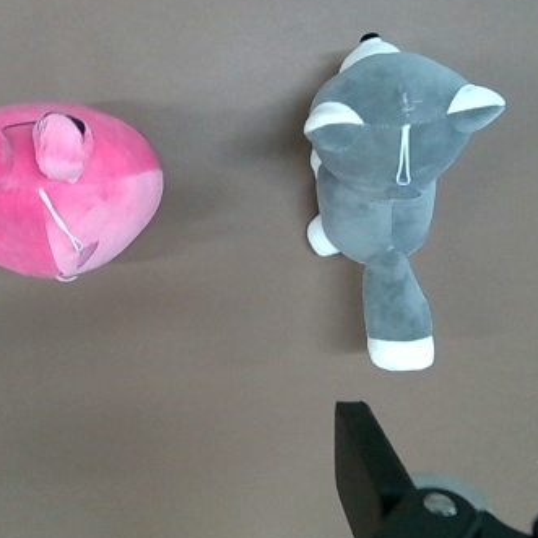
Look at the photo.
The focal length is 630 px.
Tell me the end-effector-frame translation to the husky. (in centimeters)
16.1 cm right, 3.2 cm up and 30.2 cm forward in the gripper frame.
